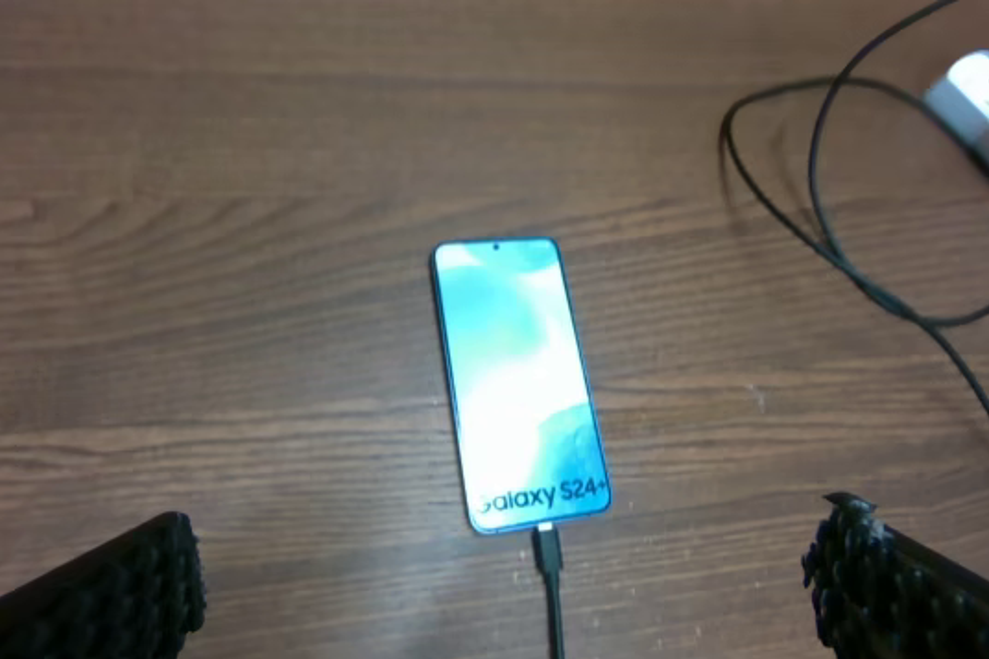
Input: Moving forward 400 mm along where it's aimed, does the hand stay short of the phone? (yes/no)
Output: No
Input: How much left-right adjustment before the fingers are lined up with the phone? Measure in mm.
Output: 16 to the right
